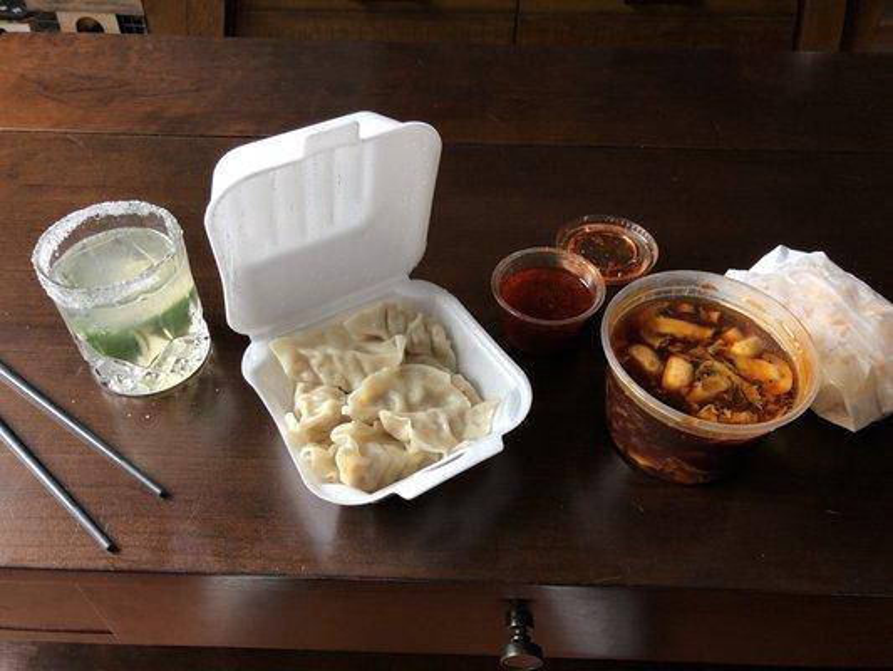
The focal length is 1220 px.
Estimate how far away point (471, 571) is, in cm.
62.6
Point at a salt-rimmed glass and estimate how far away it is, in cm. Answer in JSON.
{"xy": [126, 294], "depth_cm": 66.3}
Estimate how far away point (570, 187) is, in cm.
85.0
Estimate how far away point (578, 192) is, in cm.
84.6
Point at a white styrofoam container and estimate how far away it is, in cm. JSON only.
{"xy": [342, 264], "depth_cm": 71.0}
